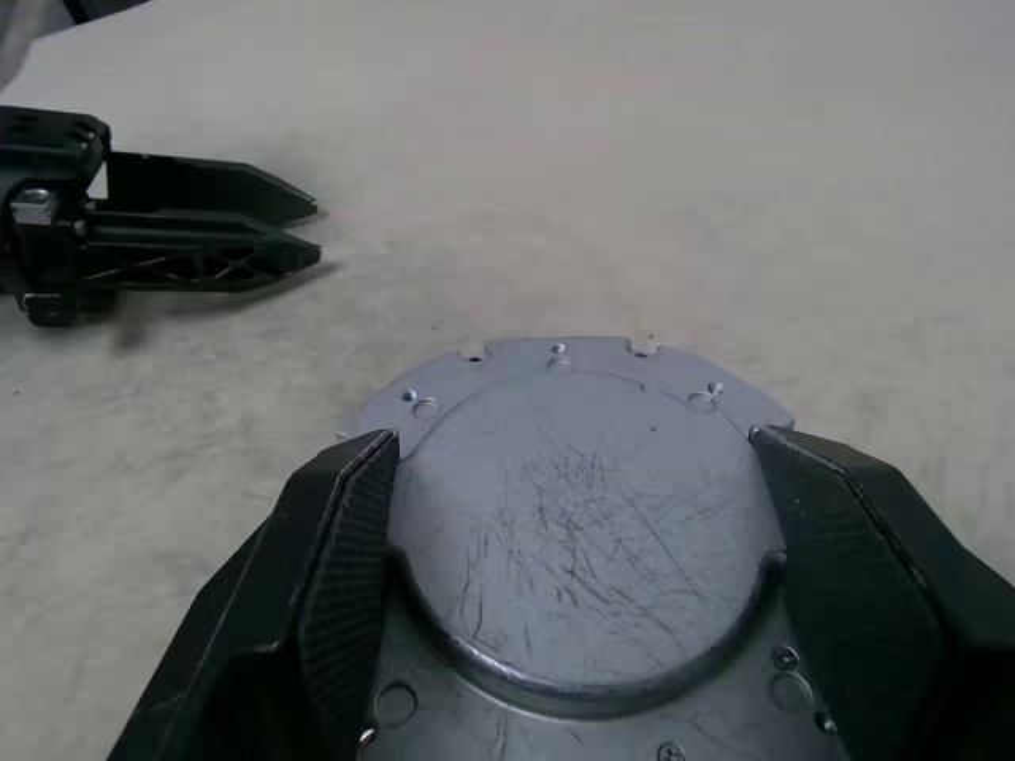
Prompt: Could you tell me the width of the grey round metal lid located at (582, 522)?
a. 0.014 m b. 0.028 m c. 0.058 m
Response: c

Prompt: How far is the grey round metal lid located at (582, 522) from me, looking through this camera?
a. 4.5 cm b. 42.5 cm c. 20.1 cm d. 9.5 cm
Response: d

